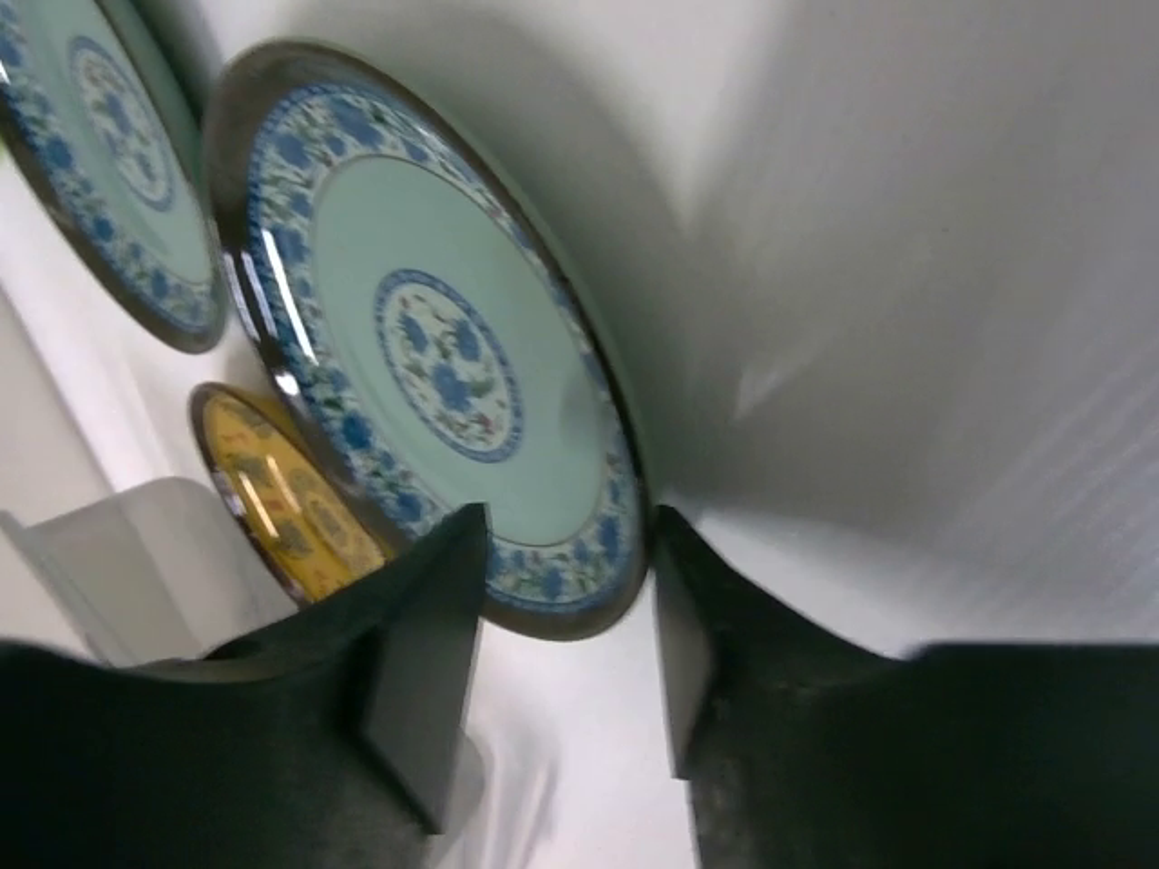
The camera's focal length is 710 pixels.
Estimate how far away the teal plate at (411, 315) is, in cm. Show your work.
Physical span ≈ 15.2 cm
Edges: (250, 55), (602, 627)
Span in the image = sqrt((602 - 250)^2 + (627 - 55)^2) = 672 px
Depth = focal length * physical span / span in the image = 710 * 15.2 / 672 = 16.1 cm
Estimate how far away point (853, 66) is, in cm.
8.9
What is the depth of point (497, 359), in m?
0.158
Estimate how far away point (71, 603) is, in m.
0.326
